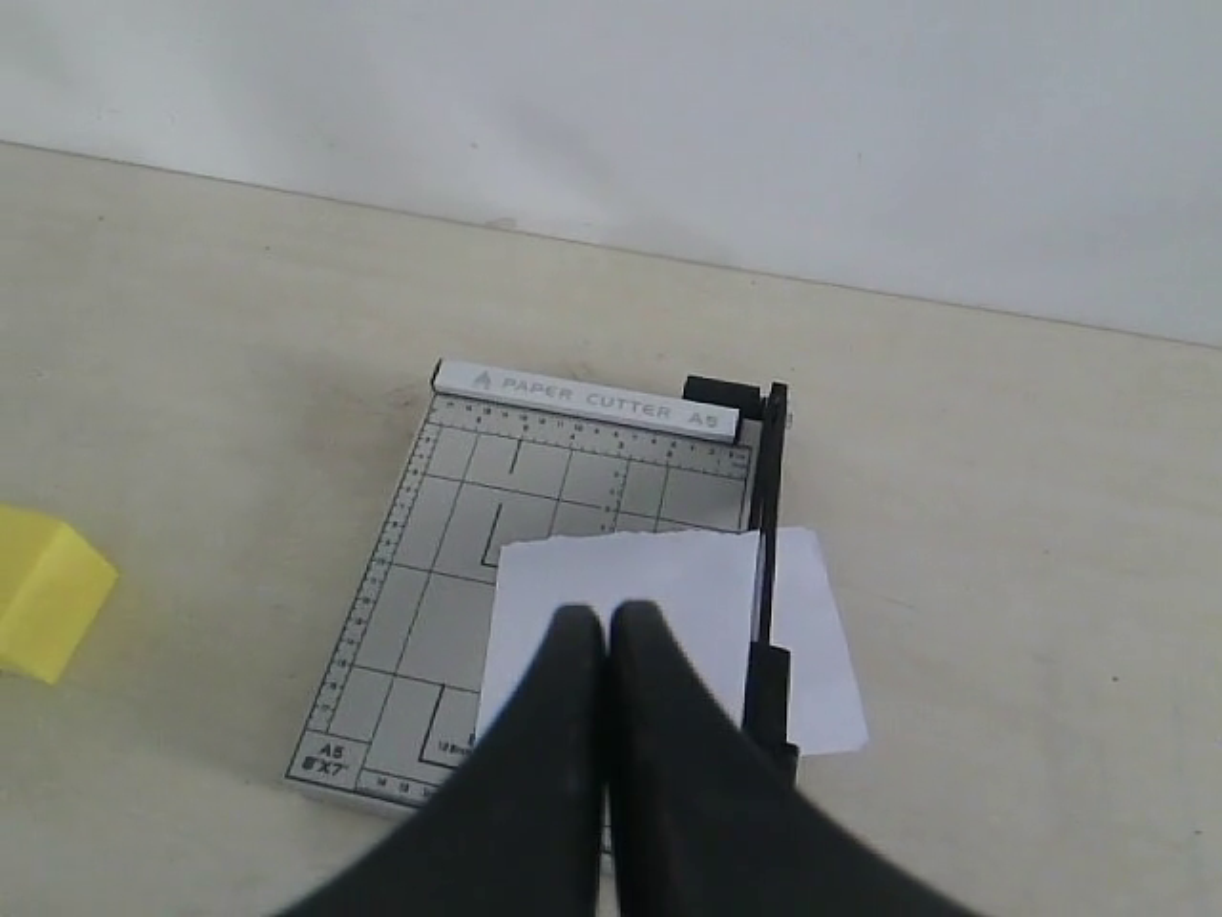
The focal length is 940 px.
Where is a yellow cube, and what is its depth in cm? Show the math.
Pixel: (48, 591)
Edge pixels: (59, 520), (59, 679)
Span in the image = 679 - 520 = 159 px
Actual span ≈ 8.1 cm
Distance from the camera = focal length × actual span / span in the image = 940 × 8.1 / 159 = 47.9 cm
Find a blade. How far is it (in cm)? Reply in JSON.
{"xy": [768, 518], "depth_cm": 42.7}
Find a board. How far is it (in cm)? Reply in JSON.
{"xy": [411, 633], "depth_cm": 43.4}
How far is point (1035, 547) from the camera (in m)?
0.491
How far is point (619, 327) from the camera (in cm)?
57.9
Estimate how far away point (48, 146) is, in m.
0.684
